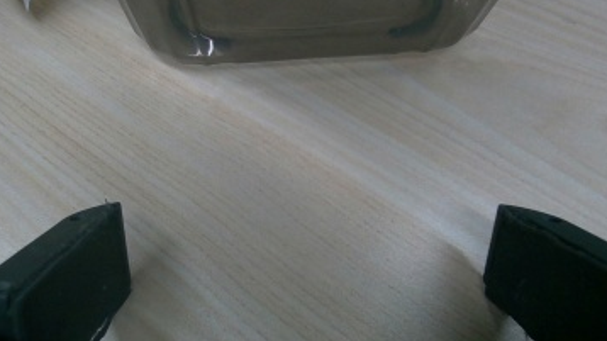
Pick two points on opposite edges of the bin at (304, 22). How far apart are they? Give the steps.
Physical span ≈ 11.4 cm
Edges: (133, 26), (477, 26)
Span in pixels = 477 - 133 = 344 px
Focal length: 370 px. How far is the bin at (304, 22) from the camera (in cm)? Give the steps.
Depth = focal length × physical span / span in pixels = 370 × 11.4 / 344 = 12.3 cm
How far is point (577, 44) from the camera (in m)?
0.135
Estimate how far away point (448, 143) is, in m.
0.116
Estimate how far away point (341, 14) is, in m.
0.110
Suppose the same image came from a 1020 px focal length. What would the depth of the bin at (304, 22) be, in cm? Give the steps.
Depth = focal length × physical span / span in pixels = 1020 × 11.4 / 344 = 33.8 cm
